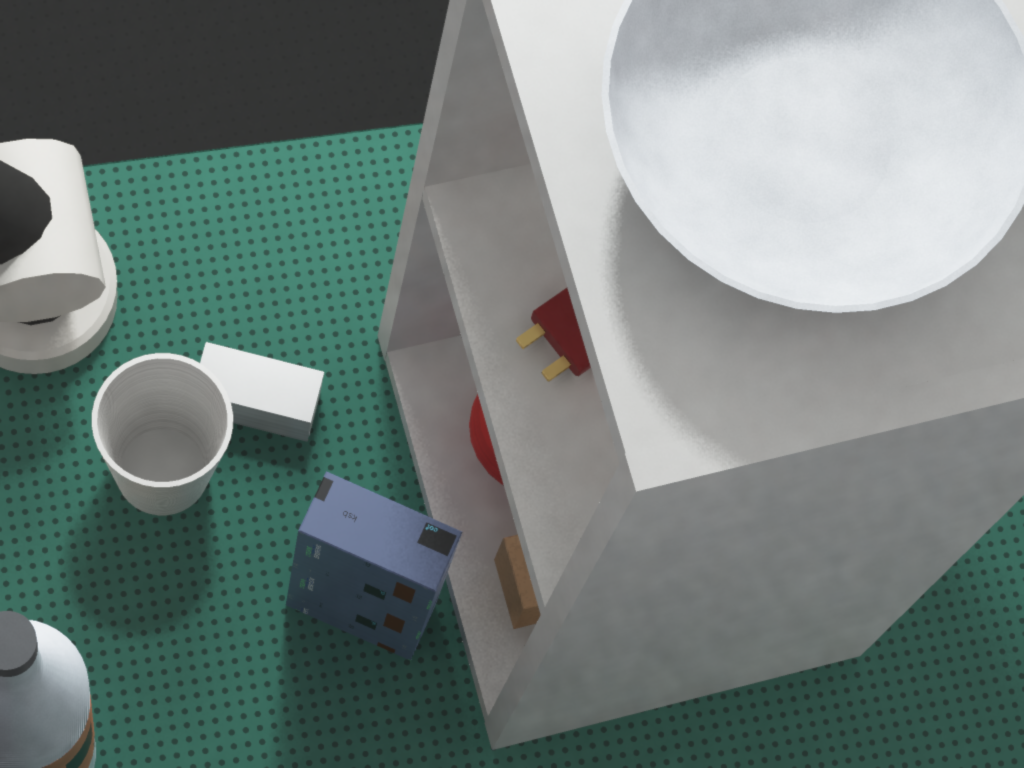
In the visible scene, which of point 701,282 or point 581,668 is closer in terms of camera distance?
point 701,282

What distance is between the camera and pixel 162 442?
71.73 inches

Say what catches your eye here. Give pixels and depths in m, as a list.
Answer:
- plug (559, 335): 1.547 m
- cup (162, 430): 1.824 m

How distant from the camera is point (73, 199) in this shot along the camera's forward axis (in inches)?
67.65

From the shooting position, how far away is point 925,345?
1.283 metres

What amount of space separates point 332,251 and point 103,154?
711 millimetres

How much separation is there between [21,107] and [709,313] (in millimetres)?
1379

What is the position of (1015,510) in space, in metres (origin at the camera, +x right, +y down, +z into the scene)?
(0.318, 0.080, 1.875)

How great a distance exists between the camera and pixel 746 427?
4.140 ft

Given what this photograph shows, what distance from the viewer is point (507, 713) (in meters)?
1.703

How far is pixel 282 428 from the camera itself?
1823mm

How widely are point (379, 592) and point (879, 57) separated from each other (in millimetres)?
513

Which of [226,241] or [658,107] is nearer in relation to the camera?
[658,107]

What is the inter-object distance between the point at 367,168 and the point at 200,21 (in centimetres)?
73.4

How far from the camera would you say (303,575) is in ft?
5.647

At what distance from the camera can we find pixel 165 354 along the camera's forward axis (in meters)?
1.733

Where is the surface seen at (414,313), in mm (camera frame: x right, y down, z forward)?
(-59, -42, 1783)

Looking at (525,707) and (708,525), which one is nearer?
(708,525)
